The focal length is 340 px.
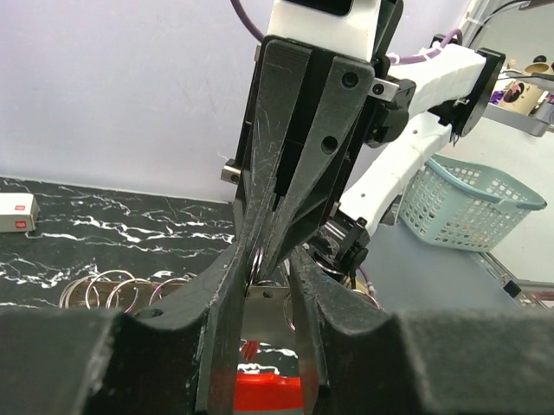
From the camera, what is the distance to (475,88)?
44.7 cm

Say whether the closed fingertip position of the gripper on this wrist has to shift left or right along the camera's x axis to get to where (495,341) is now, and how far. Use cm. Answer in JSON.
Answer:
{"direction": "right", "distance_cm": 2.3}

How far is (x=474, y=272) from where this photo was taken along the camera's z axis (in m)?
0.752

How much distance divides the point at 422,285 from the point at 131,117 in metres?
0.636

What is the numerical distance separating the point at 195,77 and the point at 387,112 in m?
0.404

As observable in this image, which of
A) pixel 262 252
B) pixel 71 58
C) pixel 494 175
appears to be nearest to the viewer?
pixel 262 252

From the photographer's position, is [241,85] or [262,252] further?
[241,85]

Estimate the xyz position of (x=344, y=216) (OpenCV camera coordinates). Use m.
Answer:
(0.105, 0.009, 0.482)

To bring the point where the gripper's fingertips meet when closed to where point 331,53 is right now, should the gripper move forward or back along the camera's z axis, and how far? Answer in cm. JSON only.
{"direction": "forward", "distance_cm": 2.4}

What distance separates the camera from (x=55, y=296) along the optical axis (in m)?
0.423

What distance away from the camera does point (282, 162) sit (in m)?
0.195

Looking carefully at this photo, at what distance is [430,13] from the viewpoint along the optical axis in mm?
611

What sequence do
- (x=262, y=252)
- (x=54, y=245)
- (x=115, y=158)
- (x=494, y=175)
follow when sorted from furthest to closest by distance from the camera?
(x=494, y=175) > (x=115, y=158) > (x=54, y=245) > (x=262, y=252)

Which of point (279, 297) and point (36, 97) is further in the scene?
point (36, 97)

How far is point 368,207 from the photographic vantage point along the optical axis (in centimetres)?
47.8

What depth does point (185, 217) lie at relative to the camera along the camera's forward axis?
0.634 metres

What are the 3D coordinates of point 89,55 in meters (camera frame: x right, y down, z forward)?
(-0.296, -0.252, 0.548)

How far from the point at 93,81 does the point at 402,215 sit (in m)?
0.723

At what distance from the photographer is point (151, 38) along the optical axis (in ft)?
1.802

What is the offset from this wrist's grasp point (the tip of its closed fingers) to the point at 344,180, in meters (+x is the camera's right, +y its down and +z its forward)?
(0.048, -0.038, 0.065)

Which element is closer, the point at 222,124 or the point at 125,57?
the point at 125,57

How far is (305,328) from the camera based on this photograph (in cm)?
8.4

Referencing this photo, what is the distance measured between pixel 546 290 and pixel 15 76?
113.1 cm

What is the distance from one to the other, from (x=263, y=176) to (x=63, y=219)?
19.72 inches

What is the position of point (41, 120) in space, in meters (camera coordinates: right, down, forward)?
(-0.402, -0.157, 0.590)

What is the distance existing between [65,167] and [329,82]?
63.6 centimetres

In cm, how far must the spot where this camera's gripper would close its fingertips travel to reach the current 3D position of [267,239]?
1.0
